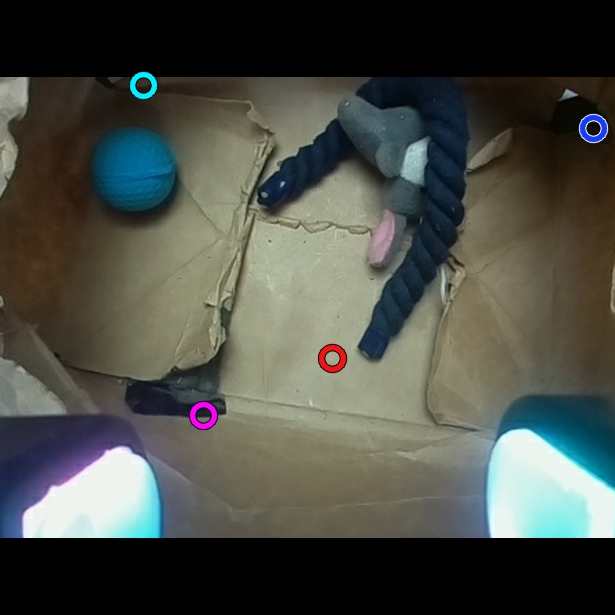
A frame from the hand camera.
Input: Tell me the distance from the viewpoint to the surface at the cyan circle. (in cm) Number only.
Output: 23.1
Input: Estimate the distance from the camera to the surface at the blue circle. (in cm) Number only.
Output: 20.0
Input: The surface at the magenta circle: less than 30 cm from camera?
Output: Yes
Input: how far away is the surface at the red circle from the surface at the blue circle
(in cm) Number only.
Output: 16.4
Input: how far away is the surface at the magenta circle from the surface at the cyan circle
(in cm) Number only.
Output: 17.6
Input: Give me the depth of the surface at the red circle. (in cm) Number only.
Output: 22.8
